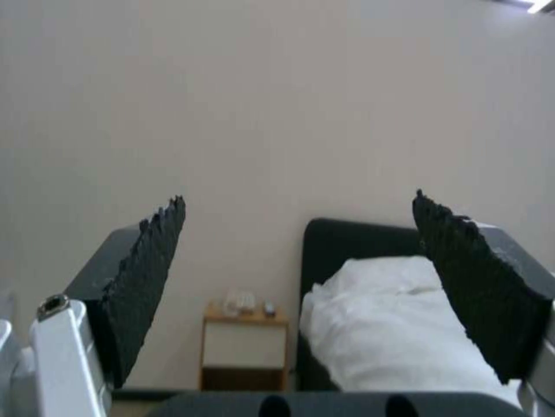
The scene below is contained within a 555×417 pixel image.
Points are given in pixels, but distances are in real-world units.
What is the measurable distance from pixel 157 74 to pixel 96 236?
2.513ft

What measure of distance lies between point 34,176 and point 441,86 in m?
2.461

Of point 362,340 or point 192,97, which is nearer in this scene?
point 362,340

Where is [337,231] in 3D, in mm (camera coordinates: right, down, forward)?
(357, 98, 1698)

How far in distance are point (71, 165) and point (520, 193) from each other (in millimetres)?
2852

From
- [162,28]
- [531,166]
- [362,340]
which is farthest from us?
[531,166]

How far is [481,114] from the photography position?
6.168 feet

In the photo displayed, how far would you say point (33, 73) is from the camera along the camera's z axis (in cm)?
152.8

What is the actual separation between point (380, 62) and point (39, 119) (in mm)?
1994

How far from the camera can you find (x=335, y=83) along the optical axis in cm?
174.4

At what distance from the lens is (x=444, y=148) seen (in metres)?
1.854

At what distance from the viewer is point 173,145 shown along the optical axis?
1.631 meters

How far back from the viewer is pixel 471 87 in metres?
1.860

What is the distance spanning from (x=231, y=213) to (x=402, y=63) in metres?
1.292

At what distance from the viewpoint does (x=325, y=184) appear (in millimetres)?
1755

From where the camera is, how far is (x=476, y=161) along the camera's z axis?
188.7 centimetres

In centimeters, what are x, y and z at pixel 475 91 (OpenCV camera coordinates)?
(131.7, -59.0, 186.7)

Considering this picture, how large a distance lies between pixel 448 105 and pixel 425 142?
9.75 inches

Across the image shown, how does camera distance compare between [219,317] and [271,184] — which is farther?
[271,184]

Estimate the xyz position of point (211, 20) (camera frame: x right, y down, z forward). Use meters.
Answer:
(-0.389, -0.826, 1.635)

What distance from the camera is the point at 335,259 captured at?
5.447ft

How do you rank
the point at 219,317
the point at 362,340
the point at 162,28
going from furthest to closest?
the point at 162,28 → the point at 219,317 → the point at 362,340

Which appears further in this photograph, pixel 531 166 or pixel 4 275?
pixel 531 166
